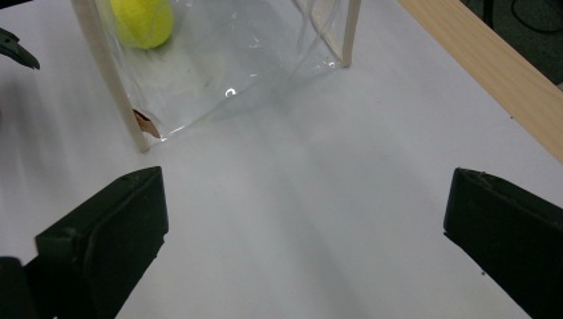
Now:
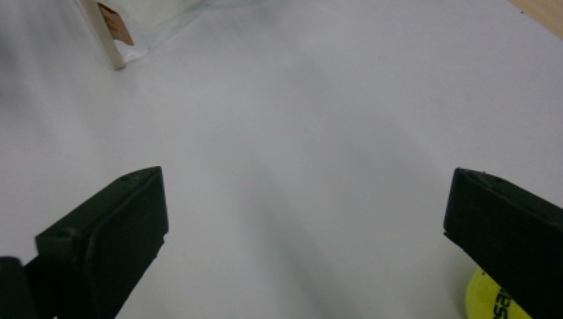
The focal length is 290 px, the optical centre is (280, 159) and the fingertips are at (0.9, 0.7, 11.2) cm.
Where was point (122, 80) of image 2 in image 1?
[147, 161]
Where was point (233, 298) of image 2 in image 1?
out of view
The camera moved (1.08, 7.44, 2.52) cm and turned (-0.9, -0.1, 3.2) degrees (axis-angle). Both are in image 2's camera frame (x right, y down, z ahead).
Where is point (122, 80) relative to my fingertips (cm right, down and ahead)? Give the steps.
Same point in image 1: (147, 161)
Lens distortion: small
With the camera's turn undone = (147, 161) rotated by (0.9, 0.1, -3.2) degrees = (148, 164)
Disparity in y = 164 − 80 = 84 px
Pixels from centre = 164 − 159 = 5 px
Depth = (focal length × move down − pixels from centre × move ahead) / disparity = (290 × 7.44 − 5 × 2.52) / 84 = (2157.6 − 12.6) / 84 = 2145 / 84 = 25.5 cm
Right of the camera ≈ -14.0 cm
Down from the camera ≈ -7.0 cm
From the fingertips = (right, down, depth) − fingertips = (-14.0, -7.0, 25.5) − (0.9, 0.7, 11.2) = (-14.9, -7.7, 14.3) cm
Is that point where the fingertips would close? no
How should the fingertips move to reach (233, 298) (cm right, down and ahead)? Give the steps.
Same point in image 1: out of view, so can't triangulate
Estimated depth ≈ 17.9 cm
Right of the camera ≈ -3.0 cm
Down from the camera ≈ 8.7 cm
From the fingertips = (right, down, depth) − fingertips = (-3.0, 8.7, 17.9) − (0.9, 0.7, 11.2) = (-3.9, 8.0, 6.7) cm
Is that point where the fingertips would close? no
